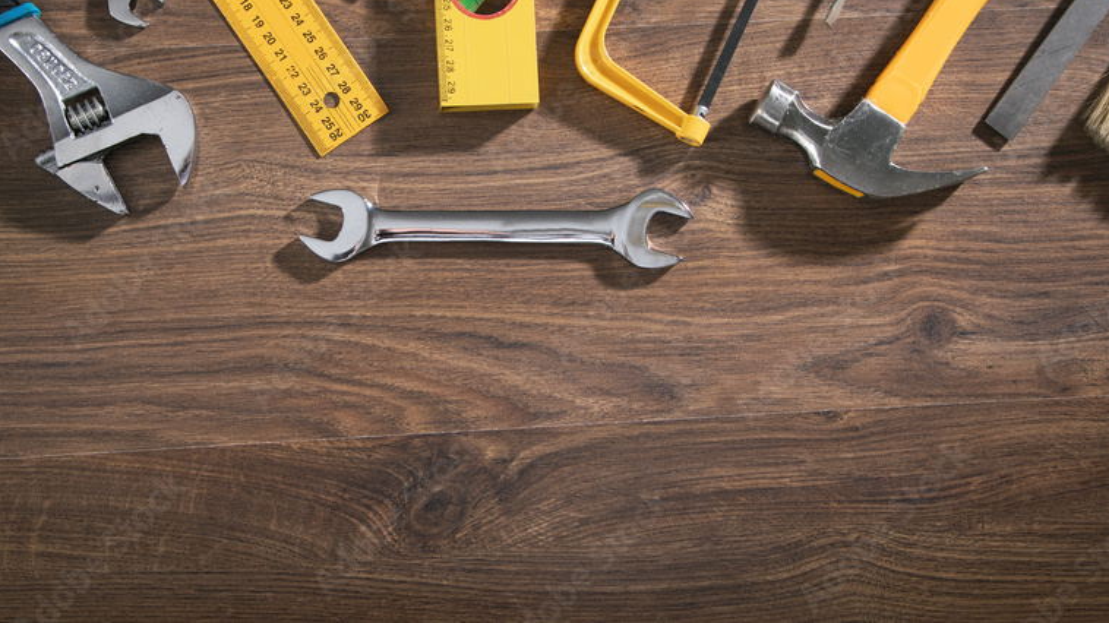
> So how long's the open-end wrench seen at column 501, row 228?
16.4 centimeters, roughly.
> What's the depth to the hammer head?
Roughly 35.3 centimeters.
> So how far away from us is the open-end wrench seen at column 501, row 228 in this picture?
35.6 centimeters or so.
